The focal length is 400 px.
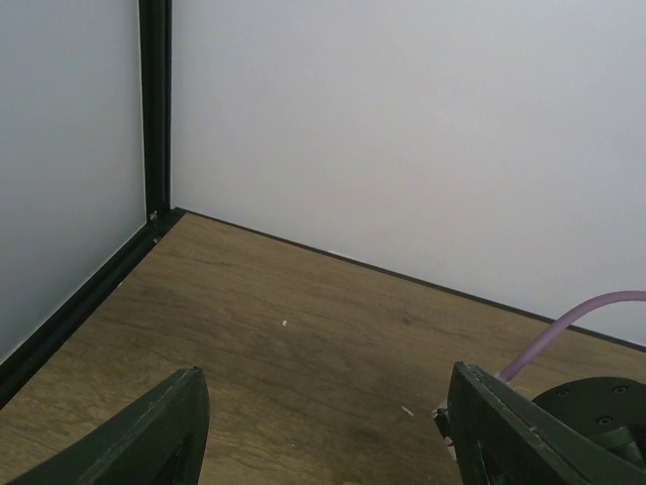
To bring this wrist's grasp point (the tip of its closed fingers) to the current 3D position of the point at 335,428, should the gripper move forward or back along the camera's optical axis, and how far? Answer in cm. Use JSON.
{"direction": "forward", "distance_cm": 31.9}

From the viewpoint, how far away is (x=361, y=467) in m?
0.389

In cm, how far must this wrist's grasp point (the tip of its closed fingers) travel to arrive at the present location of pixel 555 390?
17.3

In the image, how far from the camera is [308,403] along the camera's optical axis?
1.412ft

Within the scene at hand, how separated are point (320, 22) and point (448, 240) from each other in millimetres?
367

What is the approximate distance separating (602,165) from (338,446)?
493 millimetres

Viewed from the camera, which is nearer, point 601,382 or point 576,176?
point 601,382

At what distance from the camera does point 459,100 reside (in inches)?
20.21

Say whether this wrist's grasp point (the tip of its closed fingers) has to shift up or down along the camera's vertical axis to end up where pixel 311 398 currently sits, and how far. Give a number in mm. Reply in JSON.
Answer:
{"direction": "down", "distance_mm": 134}

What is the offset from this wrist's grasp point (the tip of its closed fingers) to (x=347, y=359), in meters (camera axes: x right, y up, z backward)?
(0.025, -0.106, -0.396)

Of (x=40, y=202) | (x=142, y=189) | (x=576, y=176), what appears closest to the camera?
(x=40, y=202)

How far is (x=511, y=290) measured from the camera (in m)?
0.665

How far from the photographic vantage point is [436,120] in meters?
0.532

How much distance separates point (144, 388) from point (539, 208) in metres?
0.565

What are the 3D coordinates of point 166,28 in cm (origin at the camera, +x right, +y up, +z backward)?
(-21.2, 28.5, -51.5)

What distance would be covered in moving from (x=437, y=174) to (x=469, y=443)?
529mm

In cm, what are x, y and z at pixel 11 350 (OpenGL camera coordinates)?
(-34.9, -11.5, -43.3)

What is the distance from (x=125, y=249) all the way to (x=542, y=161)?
2.031 feet

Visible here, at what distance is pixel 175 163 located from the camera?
63.7 cm

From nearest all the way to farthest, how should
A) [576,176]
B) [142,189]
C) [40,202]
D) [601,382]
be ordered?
[601,382] → [40,202] → [576,176] → [142,189]

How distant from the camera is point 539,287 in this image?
0.653m

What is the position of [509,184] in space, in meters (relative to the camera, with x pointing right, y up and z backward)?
(0.261, 0.088, -0.564)

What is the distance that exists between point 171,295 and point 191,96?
0.288 m

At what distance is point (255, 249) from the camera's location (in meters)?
0.618

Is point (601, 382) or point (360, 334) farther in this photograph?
point (360, 334)

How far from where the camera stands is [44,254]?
44.6 cm

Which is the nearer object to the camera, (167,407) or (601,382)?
(167,407)
